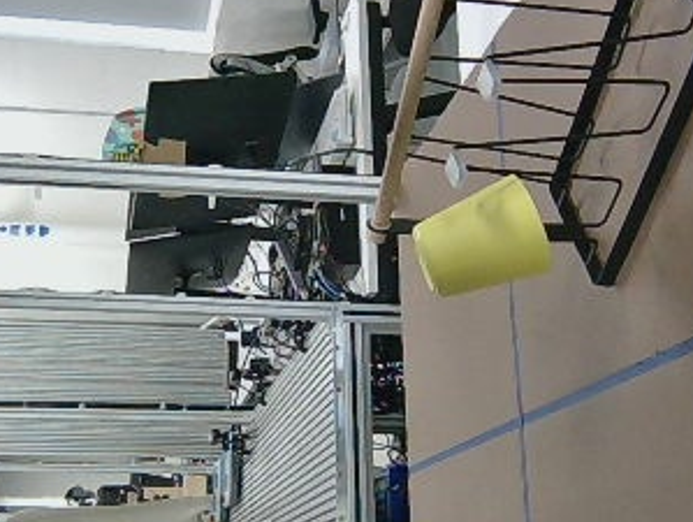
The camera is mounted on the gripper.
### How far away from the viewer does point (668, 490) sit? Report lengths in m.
0.746 m

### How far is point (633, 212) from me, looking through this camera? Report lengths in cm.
79.0 cm

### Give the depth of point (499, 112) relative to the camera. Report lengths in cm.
109.9 cm

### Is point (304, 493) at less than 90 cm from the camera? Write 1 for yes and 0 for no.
0

